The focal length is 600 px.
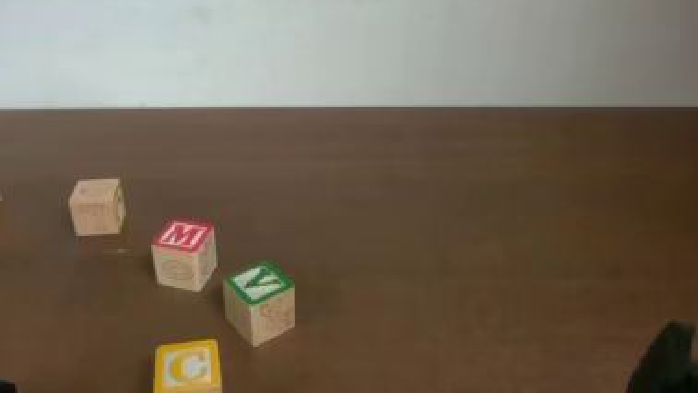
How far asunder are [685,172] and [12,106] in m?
0.65

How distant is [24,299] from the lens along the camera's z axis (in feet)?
1.17

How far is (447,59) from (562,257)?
0.26 meters

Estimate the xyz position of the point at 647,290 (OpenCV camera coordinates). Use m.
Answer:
(0.186, 0.059, 0.397)

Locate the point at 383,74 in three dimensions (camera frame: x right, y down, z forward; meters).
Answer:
(0.034, -0.124, 0.613)

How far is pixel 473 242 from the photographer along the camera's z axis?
43.3cm

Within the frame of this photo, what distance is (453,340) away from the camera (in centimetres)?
34.9

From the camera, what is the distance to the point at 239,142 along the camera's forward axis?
0.55 m

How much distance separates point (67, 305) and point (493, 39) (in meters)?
0.46

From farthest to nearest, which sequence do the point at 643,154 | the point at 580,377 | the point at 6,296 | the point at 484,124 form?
1. the point at 484,124
2. the point at 643,154
3. the point at 6,296
4. the point at 580,377

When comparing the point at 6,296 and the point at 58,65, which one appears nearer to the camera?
the point at 6,296

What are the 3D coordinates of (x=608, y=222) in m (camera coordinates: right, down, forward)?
(0.190, 0.019, 0.462)

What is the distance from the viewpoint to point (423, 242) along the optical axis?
0.43m

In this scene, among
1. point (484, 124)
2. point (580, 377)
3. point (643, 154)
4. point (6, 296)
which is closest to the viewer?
point (580, 377)

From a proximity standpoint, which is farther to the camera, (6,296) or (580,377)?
(6,296)

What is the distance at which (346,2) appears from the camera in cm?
57.0

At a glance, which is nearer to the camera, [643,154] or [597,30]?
[643,154]

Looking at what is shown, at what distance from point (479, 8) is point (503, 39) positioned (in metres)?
0.04

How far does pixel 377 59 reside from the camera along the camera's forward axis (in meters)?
0.60

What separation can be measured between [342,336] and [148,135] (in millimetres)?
316

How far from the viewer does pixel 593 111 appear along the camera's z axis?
64.2 centimetres

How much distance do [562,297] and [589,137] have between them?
0.25 meters

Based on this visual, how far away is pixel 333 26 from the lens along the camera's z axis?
58.1 centimetres
